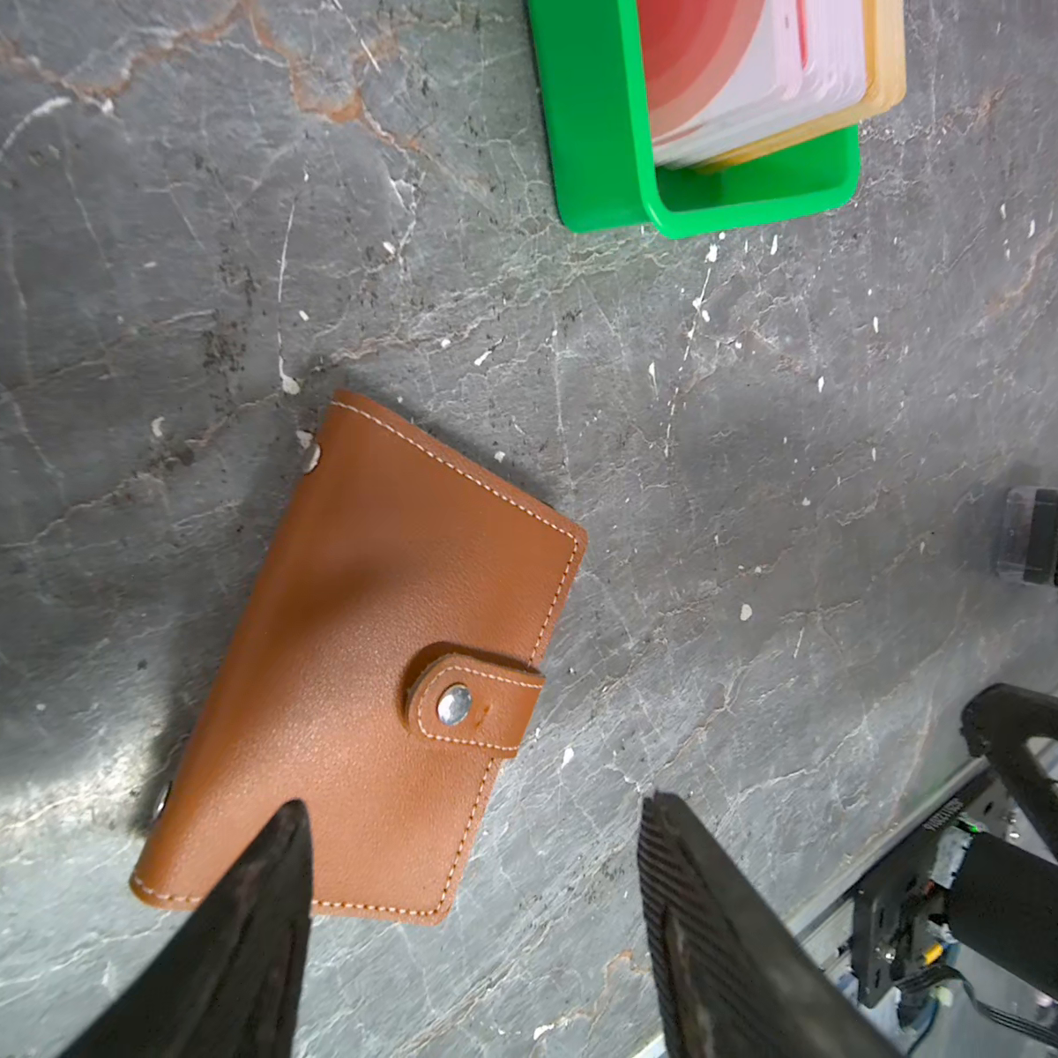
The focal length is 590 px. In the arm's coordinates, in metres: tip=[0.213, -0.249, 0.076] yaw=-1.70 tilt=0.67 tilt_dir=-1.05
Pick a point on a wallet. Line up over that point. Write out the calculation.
Wallet: at (371, 641)
Spot straight below the gripper: (362, 724)
Error right in the image: about 0.002 m
Error up in the image: about 0.017 m
Image right, in the arm's axes = (cos(yaw), sin(yaw)) = (cos(-1.70), sin(-1.70)) = (-0.129, -0.992)
Image up, in the arm's axes = (-sin(yaw), cos(yaw)) = (0.992, -0.129)
Move = error right * image right + error up * image up = 0.002 * (-0.129, -0.992) + 0.017 * (0.992, -0.129) = (0.017, -0.004) m
Goal = tip + move = (0.213, -0.249) + (0.017, -0.004) = (0.230, -0.253) m
Distance to move = sqrt(0.017^2 + (-0.004)^2) = 0.017 m
Lined up already (within 0.02 m)? 0.017 < 0.02, so yes
